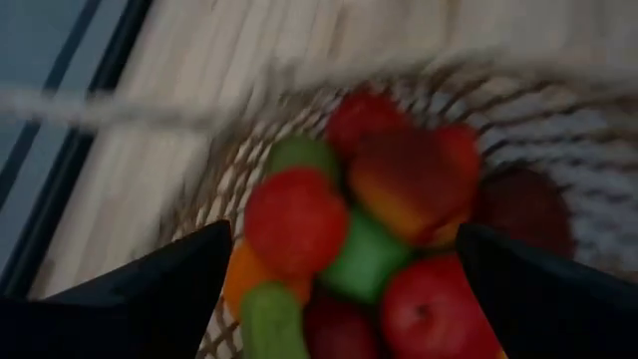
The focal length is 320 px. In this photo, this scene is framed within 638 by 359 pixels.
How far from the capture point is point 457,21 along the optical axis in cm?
40.7

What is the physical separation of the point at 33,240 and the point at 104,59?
0.23 metres

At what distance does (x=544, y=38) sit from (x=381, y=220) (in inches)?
13.69

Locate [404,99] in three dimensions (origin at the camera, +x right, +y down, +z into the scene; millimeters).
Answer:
(86, -87, 336)

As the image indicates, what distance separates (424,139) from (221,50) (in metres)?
0.31

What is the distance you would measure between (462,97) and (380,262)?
18.6cm

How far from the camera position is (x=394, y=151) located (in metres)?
0.22

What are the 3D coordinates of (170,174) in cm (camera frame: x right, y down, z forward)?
(-17.1, -1.0, 36.5)

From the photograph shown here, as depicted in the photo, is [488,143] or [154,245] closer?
[154,245]

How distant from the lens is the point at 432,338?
0.19 metres

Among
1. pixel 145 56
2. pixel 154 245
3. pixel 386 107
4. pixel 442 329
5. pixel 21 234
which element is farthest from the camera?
pixel 145 56

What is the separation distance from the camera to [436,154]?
0.708ft

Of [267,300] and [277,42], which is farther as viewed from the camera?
[277,42]

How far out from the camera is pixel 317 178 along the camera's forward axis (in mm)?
218

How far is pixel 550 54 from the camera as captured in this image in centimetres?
38.6

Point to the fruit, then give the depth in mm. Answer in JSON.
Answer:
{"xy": [297, 219], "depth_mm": 202}

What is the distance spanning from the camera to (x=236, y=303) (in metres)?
0.24

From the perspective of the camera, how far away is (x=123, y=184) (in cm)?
36.3
